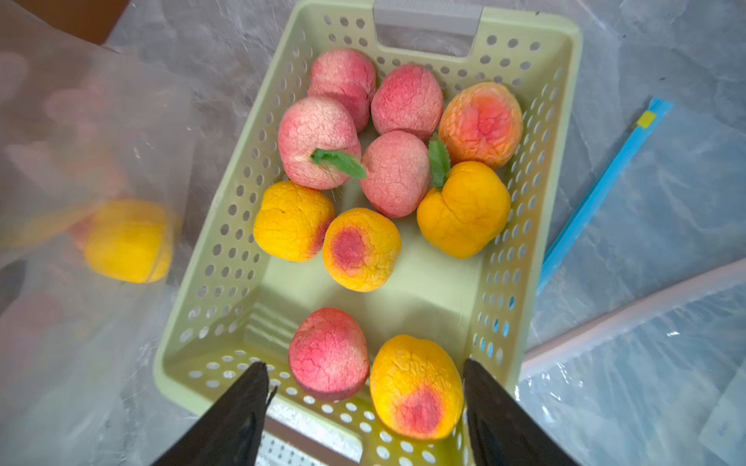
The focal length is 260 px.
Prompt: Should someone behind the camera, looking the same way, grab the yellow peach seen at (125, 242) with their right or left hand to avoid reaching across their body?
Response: left

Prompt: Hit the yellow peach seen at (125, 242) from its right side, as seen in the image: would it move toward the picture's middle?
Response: no

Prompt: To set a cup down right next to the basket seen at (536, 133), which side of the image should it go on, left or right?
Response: right

